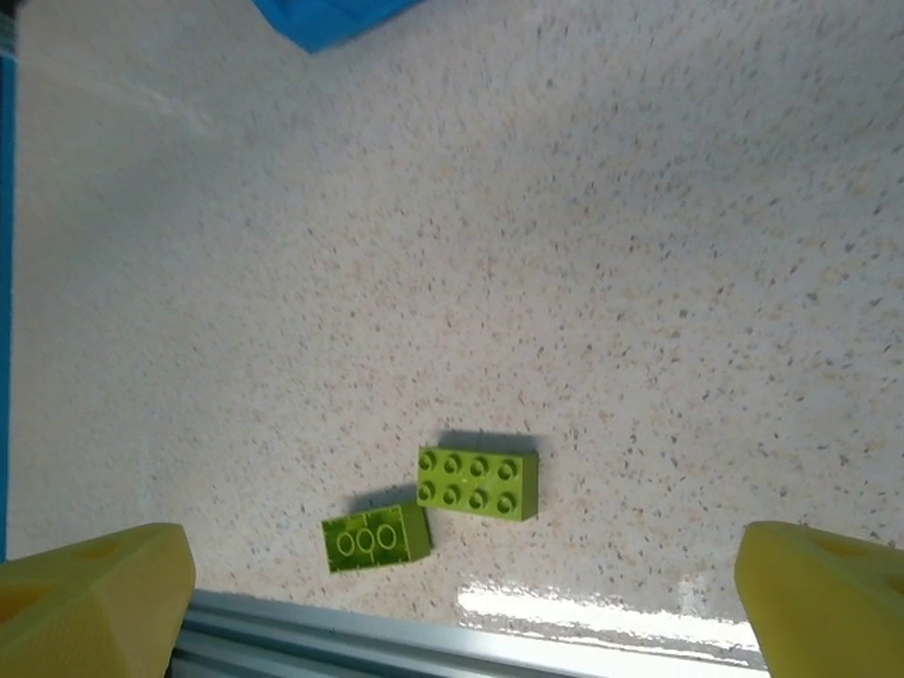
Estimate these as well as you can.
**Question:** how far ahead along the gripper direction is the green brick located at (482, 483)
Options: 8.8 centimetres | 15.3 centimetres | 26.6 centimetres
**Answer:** 15.3 centimetres

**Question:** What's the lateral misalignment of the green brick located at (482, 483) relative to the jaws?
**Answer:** 1.2 centimetres to the right

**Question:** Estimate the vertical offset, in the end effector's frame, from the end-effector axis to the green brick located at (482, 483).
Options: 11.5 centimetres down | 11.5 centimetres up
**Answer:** 11.5 centimetres down

